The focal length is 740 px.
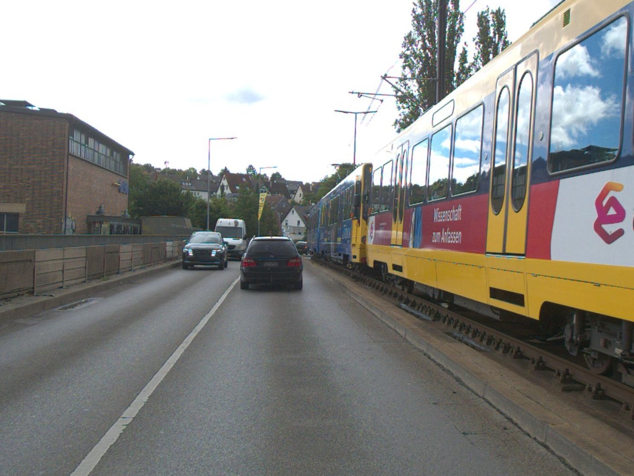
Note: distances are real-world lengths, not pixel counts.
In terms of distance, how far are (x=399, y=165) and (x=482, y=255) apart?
22.3 ft

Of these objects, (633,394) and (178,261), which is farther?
(178,261)

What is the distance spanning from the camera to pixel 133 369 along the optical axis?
863cm

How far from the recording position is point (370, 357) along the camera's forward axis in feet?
31.8

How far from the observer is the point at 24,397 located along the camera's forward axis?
711 cm

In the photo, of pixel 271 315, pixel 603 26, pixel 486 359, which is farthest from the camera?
pixel 271 315

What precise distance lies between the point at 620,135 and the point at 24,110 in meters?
54.9

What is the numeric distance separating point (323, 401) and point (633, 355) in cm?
276

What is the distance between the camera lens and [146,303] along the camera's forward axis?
54.9 ft

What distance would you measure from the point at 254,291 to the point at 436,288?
906 centimetres

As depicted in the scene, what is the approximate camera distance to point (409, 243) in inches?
563

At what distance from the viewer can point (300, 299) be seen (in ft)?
60.1

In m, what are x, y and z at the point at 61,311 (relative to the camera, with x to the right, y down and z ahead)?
(-5.21, 1.42, 14.94)

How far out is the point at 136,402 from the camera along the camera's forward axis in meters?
6.86

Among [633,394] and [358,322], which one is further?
[358,322]

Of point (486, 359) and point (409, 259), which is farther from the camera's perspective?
point (409, 259)

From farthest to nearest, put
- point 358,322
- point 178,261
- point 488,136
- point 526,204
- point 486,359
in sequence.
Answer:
point 178,261 > point 358,322 > point 488,136 > point 486,359 > point 526,204

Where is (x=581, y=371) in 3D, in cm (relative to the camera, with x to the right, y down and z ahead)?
(269, 129, 763)

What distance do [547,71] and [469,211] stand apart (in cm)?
281

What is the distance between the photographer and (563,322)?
7337mm

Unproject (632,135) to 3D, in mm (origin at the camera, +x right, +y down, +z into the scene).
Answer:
(2521, -782, 5985)

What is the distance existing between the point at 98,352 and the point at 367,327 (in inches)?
197

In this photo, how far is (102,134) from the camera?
192 ft
